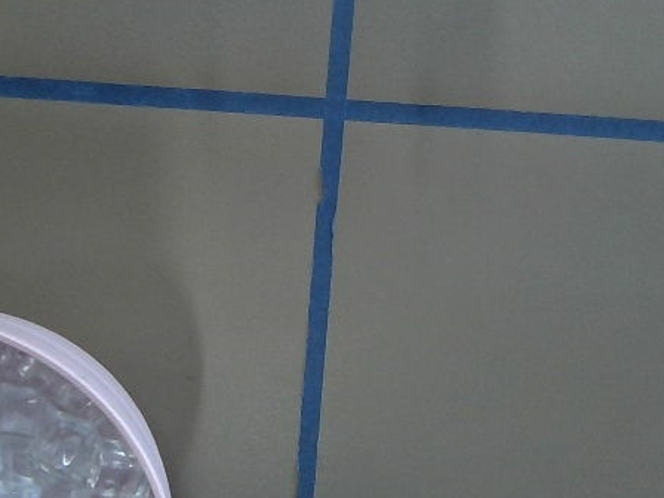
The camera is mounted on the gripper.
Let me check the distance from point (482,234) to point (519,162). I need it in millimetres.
~40 millimetres
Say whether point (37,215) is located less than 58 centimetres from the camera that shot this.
Yes
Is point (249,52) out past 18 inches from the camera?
No
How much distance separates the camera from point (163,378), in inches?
~13.6 inches
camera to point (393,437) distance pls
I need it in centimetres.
~35.9 centimetres
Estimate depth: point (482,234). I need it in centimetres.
~34.7 centimetres
